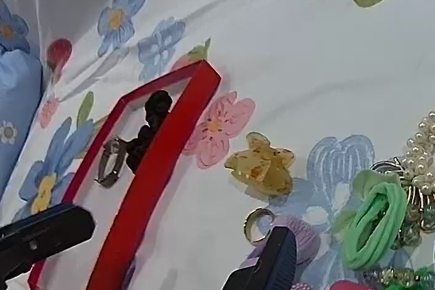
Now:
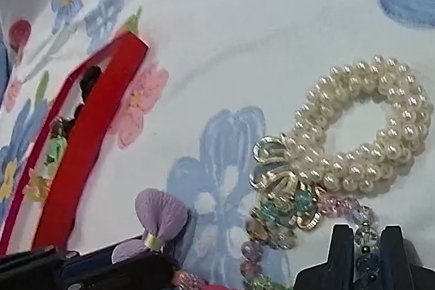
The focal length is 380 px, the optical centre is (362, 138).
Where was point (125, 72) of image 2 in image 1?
[201, 99]
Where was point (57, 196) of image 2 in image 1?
[129, 211]
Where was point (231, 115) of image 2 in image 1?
[338, 141]
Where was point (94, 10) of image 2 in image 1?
[148, 38]
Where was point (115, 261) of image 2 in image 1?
moved
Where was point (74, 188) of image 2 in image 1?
[146, 204]
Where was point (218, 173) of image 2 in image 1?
[328, 190]
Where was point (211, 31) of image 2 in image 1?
[299, 67]
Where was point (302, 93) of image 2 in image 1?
[407, 125]
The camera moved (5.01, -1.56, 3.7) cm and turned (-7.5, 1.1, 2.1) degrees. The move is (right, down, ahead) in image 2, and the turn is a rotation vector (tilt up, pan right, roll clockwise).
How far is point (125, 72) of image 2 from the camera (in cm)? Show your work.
Match in image 1: (201, 99)
Lens distortion: too large to triangulate
Depth ≈ 28.7 cm
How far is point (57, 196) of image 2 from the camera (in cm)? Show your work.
Match in image 1: (129, 211)
Lens distortion: too large to triangulate
Depth ≈ 22.4 cm
